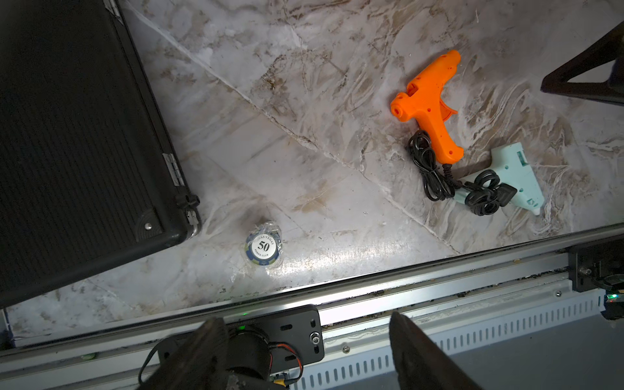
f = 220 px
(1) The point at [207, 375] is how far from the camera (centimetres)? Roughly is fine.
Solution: 8
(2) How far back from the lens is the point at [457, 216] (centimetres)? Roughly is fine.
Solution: 31
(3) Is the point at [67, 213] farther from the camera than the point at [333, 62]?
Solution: No
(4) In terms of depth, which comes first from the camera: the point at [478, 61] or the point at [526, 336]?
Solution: point at [478, 61]
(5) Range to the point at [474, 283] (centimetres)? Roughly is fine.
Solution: 33
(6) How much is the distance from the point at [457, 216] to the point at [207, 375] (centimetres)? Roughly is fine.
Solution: 35
